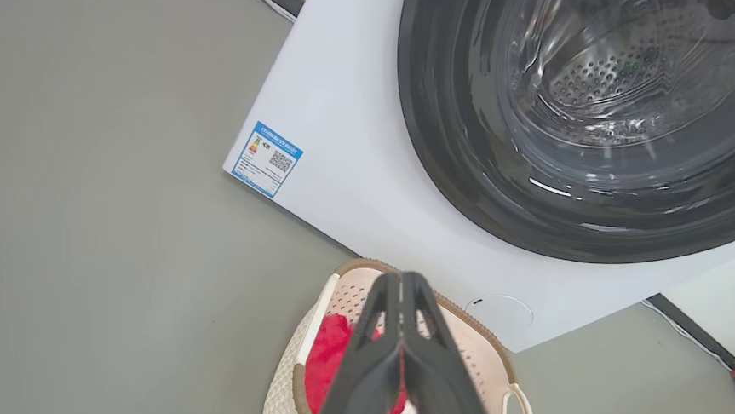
Query: Given the spot at <43, 225> and the spot at <577, 319>, return the one farther from the camera.
Result: The spot at <577, 319>.
Query: Where along the depth axis is the spot at <101, 301>, counting from the camera in cm? No need to be exact. Don't use digits.
Result: Forty-nine centimetres.
Query: closest to cam between the spot at <258, 309> and the spot at <502, 70>?
Result: The spot at <502, 70>.
Query: Where along the depth axis is the spot at <186, 108>, counting from the camera in cm? No need to be exact. Don't use digits.
Result: Seventy-six centimetres.
Query: Where along the depth axis is the spot at <241, 382>, counting from the camera in cm? No need to be exact. Don't use digits.
Result: Fifty-one centimetres.
